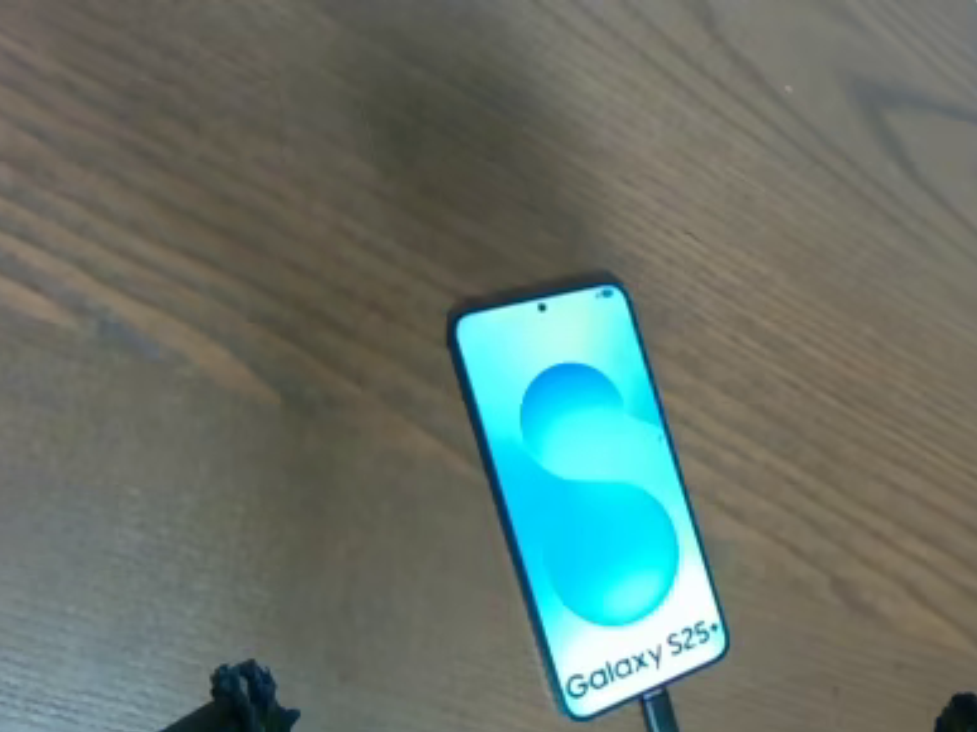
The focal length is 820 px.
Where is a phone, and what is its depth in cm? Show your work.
Location: (549, 354)
Opposite edges: (529, 289), (648, 691)
Apparent span = √((648 − 529)² + (691 − 289)²) = 419 px
Real span ≈ 16.0 cm
Distance = focal length × real span ÷ apparent span = 820 × 16.0 ÷ 419 = 31.3 cm
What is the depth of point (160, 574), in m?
0.255
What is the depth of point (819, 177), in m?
0.390
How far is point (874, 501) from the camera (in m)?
0.382
